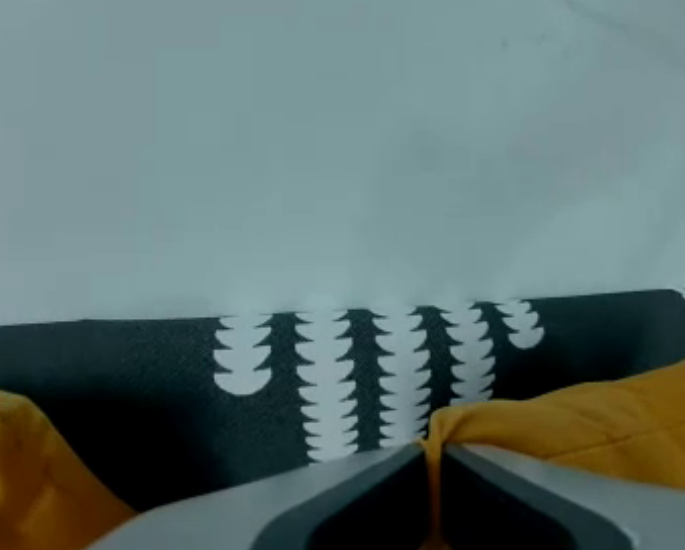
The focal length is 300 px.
Depth of the surface at 542,191 from the viewer? Report lengths in centimeters. Just the number.
=> 23.5
Estimate how far the surface at 324,356 lies from the surface at 518,342 in the physical scene. Report lengths in centimeters. Just the number.
=> 19.2
Does the surface at 384,87 lie beyond 10 cm of the camera?
=> yes
Let me know the depth of the surface at 255,403. Report lengths in centimeters. Just the number.
=> 25.4
Let me know the depth of the surface at 190,150. Report lengths in centimeters. Just the number.
=> 20.9
Give the depth of the surface at 518,342 relative to the camera. Report lengths in centimeters. Just the number.
=> 26.7
Check whether the distance from the camera to the surface at 465,233 exceeds 60 cm.
=> no
How far is the surface at 324,356 from where the picture was taken? Report lengths in centimeters. Just the number.
=> 25.8
